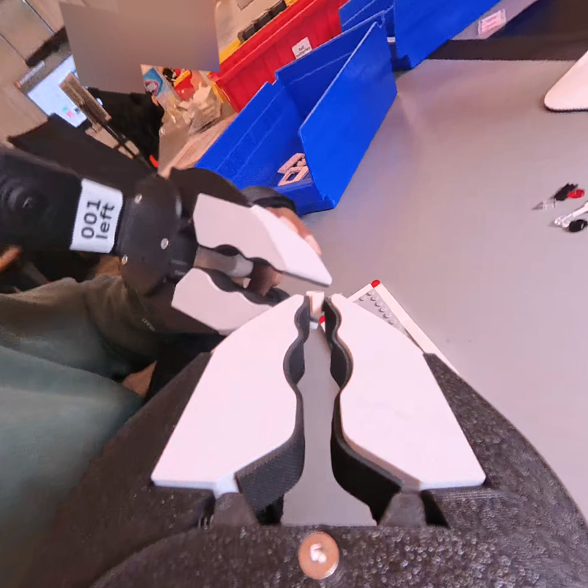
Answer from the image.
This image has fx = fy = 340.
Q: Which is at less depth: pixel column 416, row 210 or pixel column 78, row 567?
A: pixel column 78, row 567
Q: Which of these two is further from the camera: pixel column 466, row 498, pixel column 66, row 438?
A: pixel column 66, row 438
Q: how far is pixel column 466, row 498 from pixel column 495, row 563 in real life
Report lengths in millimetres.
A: 13 millimeters
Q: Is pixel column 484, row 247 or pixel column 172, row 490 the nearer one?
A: pixel column 172, row 490
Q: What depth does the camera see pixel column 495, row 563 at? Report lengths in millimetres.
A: 43 millimeters
